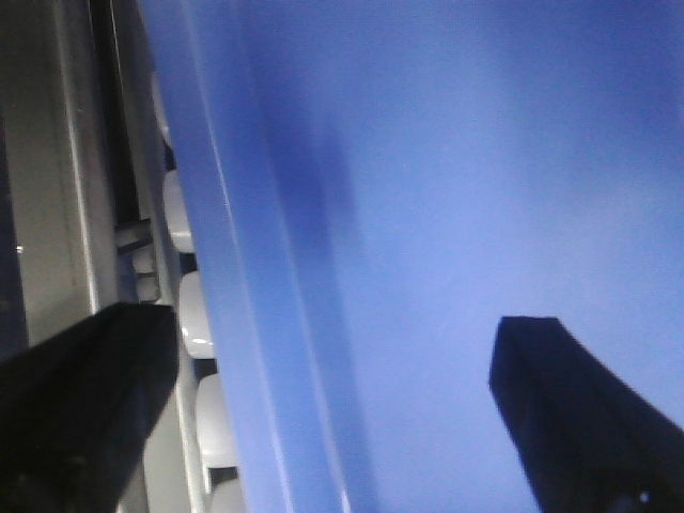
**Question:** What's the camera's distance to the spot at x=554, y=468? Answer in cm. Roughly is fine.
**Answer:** 8 cm

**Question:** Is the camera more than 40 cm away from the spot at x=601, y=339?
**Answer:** no

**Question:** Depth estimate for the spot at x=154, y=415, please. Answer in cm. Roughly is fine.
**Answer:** 10 cm

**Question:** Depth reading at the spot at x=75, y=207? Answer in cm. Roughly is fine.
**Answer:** 20 cm

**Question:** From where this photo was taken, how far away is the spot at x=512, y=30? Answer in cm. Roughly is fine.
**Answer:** 19 cm

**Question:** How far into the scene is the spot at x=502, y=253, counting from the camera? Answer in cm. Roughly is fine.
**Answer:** 19 cm

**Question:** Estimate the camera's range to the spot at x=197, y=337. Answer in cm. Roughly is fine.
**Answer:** 19 cm

